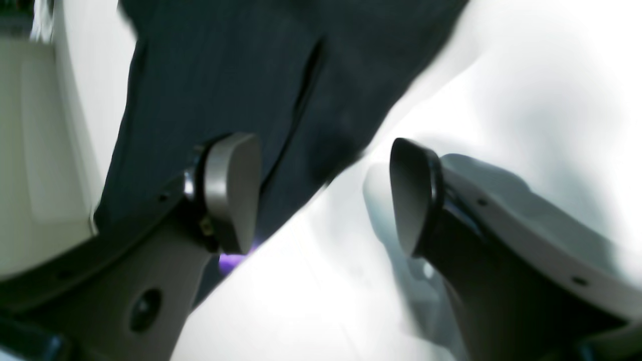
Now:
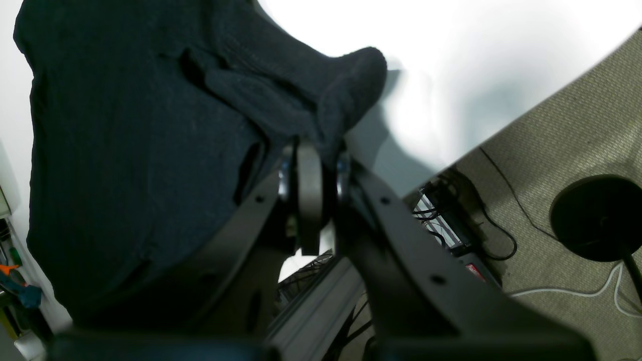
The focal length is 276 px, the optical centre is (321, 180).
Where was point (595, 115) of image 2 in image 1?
out of view
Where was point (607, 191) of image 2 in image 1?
out of view
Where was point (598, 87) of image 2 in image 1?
out of view
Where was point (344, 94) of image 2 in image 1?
moved
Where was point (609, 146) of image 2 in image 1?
out of view
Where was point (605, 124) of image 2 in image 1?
out of view
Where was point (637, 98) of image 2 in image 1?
out of view
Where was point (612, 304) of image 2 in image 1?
out of view
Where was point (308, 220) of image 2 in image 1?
on the gripper
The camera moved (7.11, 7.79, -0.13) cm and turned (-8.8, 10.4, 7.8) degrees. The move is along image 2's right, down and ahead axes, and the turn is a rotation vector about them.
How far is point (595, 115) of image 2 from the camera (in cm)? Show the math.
Same point in image 1: out of view, so can't triangulate
Estimated depth ~ 60.5 cm
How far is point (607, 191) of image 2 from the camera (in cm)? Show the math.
Same point in image 1: out of view, so can't triangulate
Estimated depth ~ 61.9 cm
